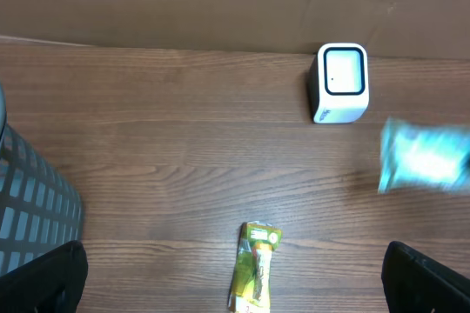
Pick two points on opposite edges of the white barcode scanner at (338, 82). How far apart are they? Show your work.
Physical size ≈ 14.0 cm
Edge pixels: (338, 43), (338, 123)
Size in the image = 123 - 43 = 80 px
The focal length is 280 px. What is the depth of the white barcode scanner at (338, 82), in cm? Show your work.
Distance = focal length × physical size / size in the image = 280 × 14.0 / 80 = 49.0 cm
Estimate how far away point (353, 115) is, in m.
0.507
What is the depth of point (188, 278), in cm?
42.8
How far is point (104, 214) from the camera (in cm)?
45.4
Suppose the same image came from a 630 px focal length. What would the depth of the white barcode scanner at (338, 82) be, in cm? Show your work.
Distance = focal length × physical size / size in the image = 630 × 14.0 / 80 = 110.2 cm
